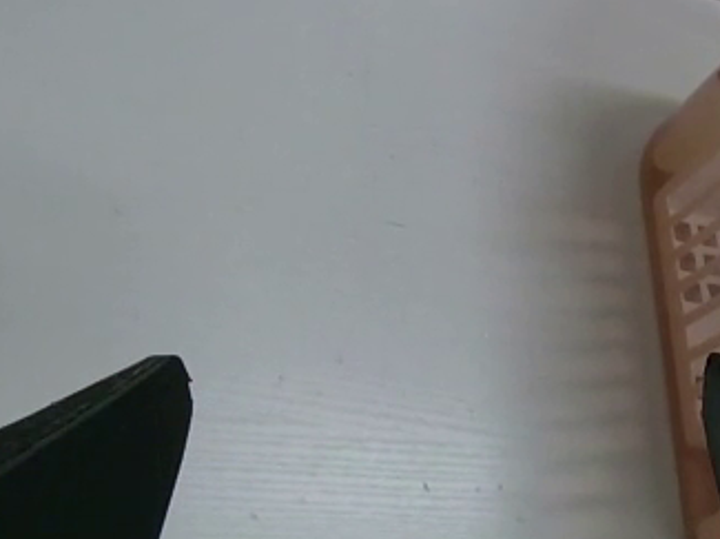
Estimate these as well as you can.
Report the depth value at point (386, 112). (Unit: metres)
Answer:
~0.525m
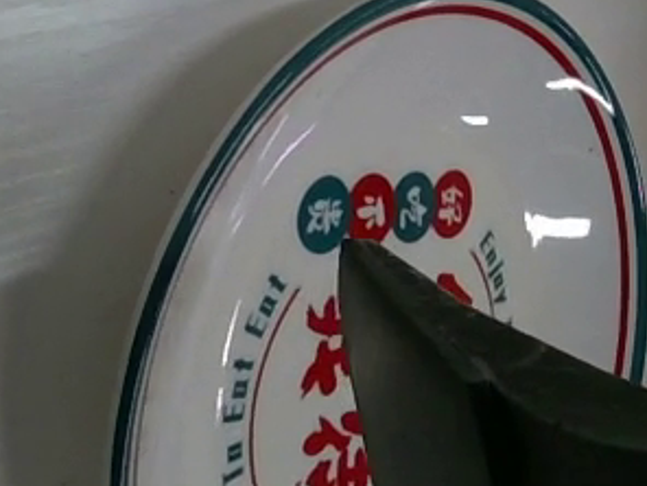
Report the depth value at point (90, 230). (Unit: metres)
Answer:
~0.161m
